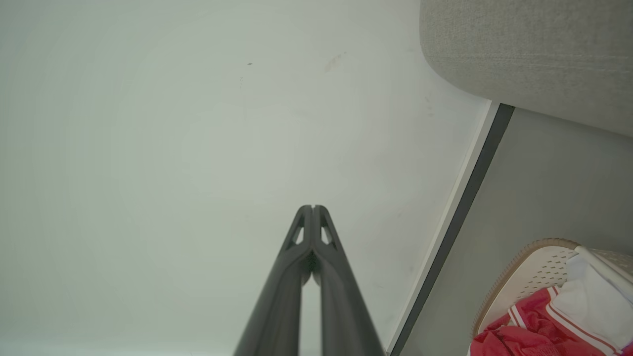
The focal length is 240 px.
Depth of the point at (560, 159) from the viewer? [cm] Format: JSON
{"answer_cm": 44.5}

Which is at a greater distance from the camera, the point at (178, 154) or the point at (429, 231)? Format: JSON
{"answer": "point at (429, 231)"}

Camera-to-point at (103, 317) range? [cm] Format: JSON
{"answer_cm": 79.3}

How far from the camera would you say the point at (360, 154) is? [cm] Format: JSON
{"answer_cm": 57.1}

distance camera the point at (71, 210)
[cm] Format: JSON
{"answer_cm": 59.7}

